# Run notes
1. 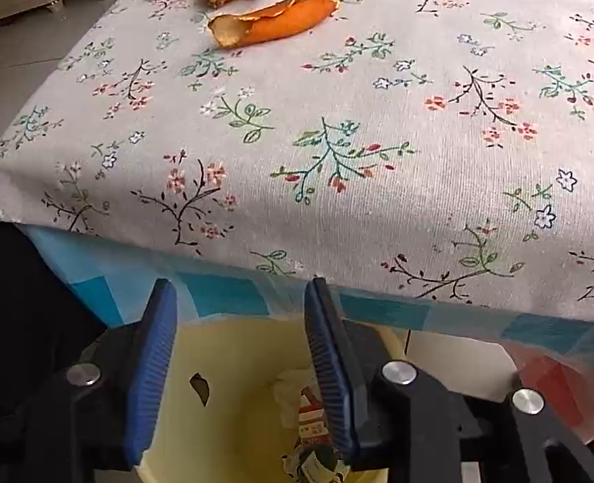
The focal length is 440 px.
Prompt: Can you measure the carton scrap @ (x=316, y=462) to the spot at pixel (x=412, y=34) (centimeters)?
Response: Approximately 42.7 cm

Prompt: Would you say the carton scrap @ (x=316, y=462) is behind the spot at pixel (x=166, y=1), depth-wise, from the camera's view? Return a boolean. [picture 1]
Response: True

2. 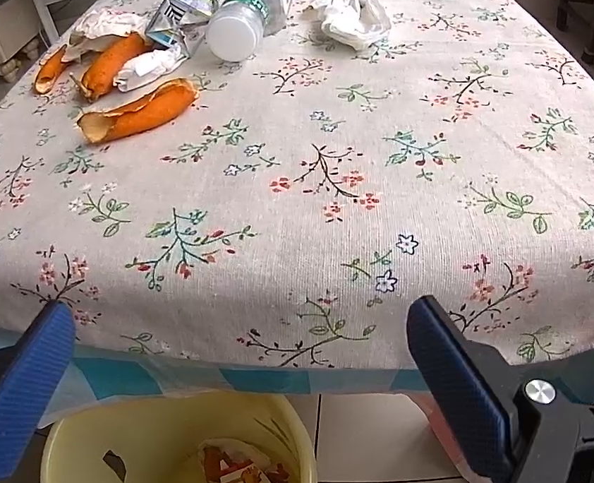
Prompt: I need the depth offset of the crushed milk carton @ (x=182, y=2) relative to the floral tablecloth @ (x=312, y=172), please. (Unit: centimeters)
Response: Approximately 6.9 cm

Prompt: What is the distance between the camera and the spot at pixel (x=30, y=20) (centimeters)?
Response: Approximately 130.5 cm

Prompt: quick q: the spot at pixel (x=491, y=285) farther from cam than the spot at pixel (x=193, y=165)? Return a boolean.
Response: False

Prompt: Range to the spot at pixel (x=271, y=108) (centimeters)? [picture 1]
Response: Approximately 19.9 cm

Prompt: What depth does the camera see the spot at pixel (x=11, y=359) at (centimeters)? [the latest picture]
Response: Approximately 7.5 cm

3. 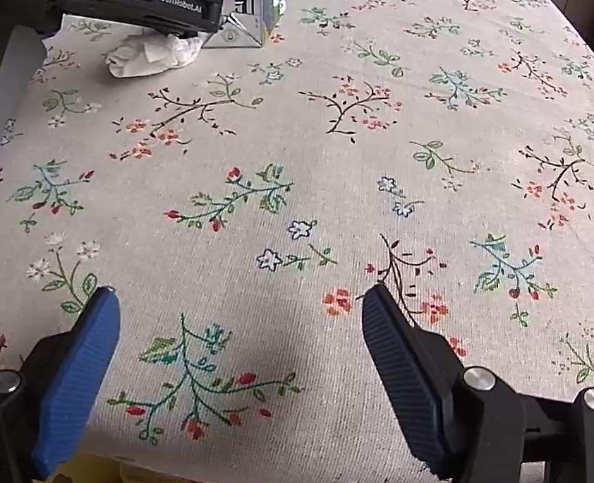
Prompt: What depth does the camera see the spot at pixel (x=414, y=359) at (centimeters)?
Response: Approximately 8.9 cm

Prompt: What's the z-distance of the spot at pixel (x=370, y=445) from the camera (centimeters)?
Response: Approximately 12.0 cm

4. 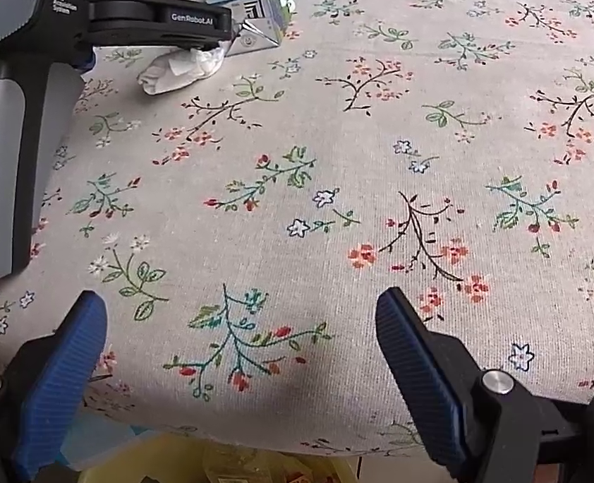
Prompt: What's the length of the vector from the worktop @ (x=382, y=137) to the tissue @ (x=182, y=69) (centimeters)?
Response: Approximately 12.4 cm

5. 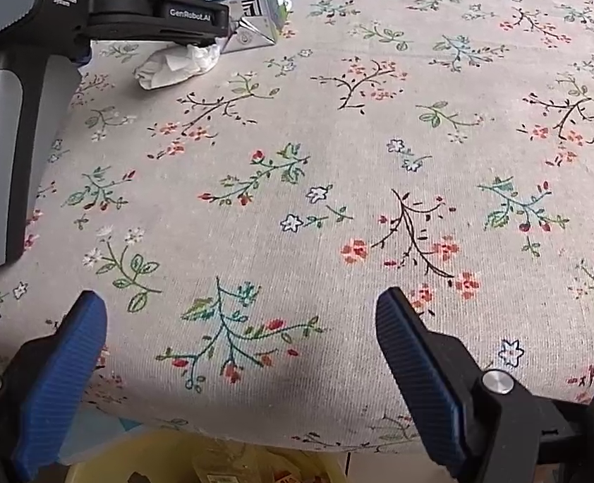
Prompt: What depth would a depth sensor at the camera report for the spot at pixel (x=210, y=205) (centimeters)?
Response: Approximately 18.7 cm

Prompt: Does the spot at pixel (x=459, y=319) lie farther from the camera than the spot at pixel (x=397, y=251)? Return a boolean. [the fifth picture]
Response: False

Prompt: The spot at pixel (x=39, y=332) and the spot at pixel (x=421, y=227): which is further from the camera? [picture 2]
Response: The spot at pixel (x=421, y=227)

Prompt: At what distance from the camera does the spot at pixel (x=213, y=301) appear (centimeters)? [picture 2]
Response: Approximately 18.0 cm

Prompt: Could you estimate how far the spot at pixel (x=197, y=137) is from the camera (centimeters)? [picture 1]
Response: Approximately 19.4 cm

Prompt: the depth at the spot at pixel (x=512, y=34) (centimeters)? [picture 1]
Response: Approximately 20.4 cm

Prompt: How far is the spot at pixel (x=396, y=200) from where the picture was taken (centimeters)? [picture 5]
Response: Approximately 17.6 cm

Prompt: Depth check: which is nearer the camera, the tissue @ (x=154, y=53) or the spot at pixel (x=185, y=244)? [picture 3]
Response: The spot at pixel (x=185, y=244)

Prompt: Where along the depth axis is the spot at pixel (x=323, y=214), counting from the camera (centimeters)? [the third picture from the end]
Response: Approximately 17.1 cm

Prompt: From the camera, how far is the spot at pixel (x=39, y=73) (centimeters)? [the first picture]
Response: Approximately 118.1 cm

